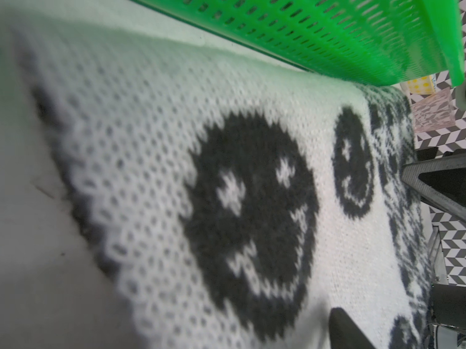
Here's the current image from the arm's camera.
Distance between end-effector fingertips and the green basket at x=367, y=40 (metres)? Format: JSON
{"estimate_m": 0.159}

